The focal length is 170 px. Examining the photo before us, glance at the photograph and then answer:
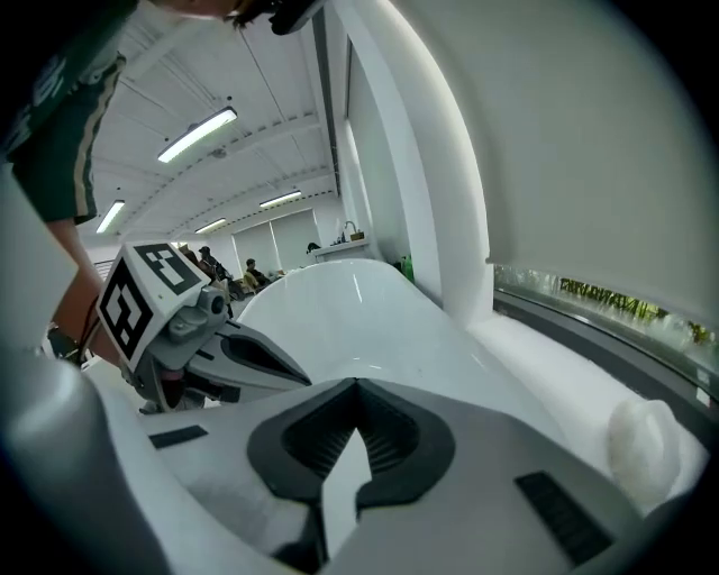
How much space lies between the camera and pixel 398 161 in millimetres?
489

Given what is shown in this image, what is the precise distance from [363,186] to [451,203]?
184.3 cm

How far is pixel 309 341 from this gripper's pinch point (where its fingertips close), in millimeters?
776

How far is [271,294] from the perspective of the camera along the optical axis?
30.35 inches

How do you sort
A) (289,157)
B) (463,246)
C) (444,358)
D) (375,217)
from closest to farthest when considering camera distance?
(444,358), (463,246), (375,217), (289,157)

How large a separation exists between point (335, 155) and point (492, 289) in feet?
11.81

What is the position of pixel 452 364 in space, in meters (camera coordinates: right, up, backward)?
(0.184, -0.146, -0.307)

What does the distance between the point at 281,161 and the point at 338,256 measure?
9.598ft

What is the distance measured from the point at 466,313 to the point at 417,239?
0.28 meters

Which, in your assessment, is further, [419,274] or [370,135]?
[370,135]

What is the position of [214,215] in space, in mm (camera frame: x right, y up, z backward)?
(-3875, 2033, -3409)

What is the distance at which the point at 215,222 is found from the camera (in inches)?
140.11

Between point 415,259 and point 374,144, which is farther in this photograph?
point 374,144

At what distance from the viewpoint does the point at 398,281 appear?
2.018 ft

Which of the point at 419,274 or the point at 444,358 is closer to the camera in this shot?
the point at 444,358

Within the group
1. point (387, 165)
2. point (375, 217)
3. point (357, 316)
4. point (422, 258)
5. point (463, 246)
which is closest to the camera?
point (463, 246)

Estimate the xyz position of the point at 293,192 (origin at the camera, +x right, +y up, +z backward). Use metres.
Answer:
(-1.668, 2.454, -3.669)

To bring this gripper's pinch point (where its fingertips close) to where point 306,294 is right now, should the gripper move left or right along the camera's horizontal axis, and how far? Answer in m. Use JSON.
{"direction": "left", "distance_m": 0.282}

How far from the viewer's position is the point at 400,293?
1.895 ft

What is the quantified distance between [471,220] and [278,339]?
2.739 feet

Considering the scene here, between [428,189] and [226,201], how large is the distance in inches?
196.64

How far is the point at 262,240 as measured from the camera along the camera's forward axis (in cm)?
466.2

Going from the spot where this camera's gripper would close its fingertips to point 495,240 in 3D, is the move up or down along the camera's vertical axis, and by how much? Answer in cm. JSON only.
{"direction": "up", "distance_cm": 19.2}

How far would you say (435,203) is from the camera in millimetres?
392

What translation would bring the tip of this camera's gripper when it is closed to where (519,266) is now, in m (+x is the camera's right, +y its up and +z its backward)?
(0.382, 0.114, -0.210)

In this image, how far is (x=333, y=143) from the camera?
2.33 meters

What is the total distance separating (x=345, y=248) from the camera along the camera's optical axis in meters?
1.33
